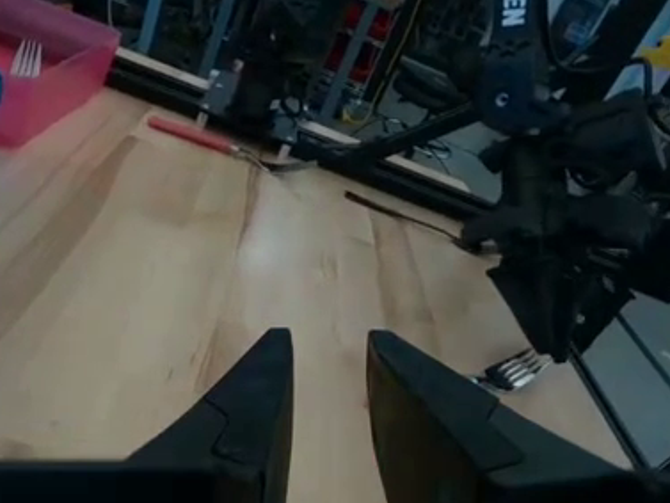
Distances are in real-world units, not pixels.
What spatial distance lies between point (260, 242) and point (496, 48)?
0.285 meters

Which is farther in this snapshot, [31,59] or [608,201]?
[31,59]

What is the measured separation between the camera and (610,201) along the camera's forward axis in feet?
1.640

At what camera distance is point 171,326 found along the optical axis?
363 mm

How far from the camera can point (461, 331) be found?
51.6cm

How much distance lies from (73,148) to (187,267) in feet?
0.612

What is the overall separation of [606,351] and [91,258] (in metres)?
2.708

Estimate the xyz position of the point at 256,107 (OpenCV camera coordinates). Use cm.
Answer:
(-9.6, -17.4, 69.6)

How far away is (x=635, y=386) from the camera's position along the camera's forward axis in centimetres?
247.6

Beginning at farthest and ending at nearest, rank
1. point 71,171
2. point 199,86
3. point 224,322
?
point 199,86
point 71,171
point 224,322

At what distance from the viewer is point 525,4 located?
1.763 feet

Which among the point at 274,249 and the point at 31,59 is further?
the point at 31,59

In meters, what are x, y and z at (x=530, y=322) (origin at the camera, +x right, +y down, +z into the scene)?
(0.163, 0.060, 0.496)

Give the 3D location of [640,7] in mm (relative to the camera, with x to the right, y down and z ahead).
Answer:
(327, -262, 647)

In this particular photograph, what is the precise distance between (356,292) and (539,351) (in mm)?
162

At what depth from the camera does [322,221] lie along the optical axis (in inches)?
23.41

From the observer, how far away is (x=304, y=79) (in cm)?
70.3

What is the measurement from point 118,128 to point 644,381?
2.601 metres

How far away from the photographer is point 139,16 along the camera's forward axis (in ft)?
9.572

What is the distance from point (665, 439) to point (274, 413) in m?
2.557

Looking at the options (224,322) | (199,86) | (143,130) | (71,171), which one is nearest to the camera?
(224,322)

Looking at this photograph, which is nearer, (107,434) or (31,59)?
(107,434)

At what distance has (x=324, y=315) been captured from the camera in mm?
448
